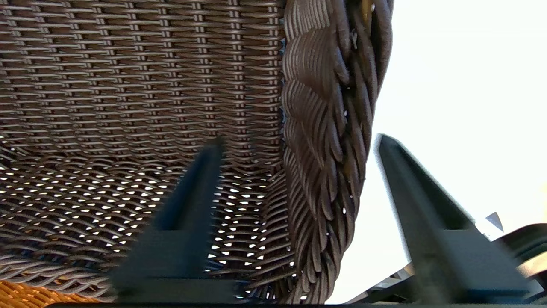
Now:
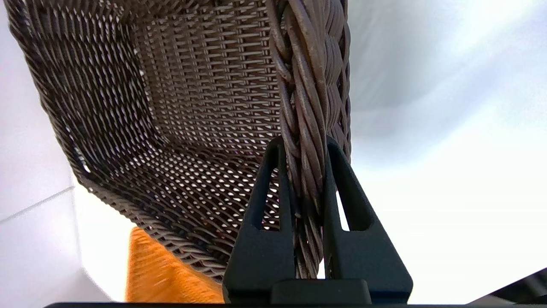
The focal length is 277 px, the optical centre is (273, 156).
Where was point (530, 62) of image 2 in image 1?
[415, 59]
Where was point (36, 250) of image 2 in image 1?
out of view
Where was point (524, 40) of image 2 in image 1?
[412, 36]
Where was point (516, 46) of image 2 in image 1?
[405, 40]
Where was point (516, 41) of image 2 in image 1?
[405, 35]
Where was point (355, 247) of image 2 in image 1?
on the gripper
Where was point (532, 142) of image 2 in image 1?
[408, 140]
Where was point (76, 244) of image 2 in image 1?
out of view
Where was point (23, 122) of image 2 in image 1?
out of view
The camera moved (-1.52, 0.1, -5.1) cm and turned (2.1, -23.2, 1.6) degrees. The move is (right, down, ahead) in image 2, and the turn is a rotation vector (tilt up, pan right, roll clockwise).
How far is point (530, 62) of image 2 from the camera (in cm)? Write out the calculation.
Same point in image 1: (415, 59)
Lens distortion: small
Without the rotation = (415, 59) rotated by (-2.1, 23.2, -1.6) degrees = (598, 28)
Parallax in x = 598 − 530 = 68 px
Pixels from centre = 598 − 273 = 325 px
Depth = (focal length × move right − pixels from centre × move ahead) ÷ parallax = (277 × (-1.52) − 325 × (-5.1)) ÷ 68 = (-421.04 − (-1657.5)) ÷ 68 = 1236.46 ÷ 68 = 18.2 cm
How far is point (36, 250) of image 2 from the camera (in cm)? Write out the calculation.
Same point in image 1: out of view, so can't triangulate
Estimated depth ≈ 57.4 cm
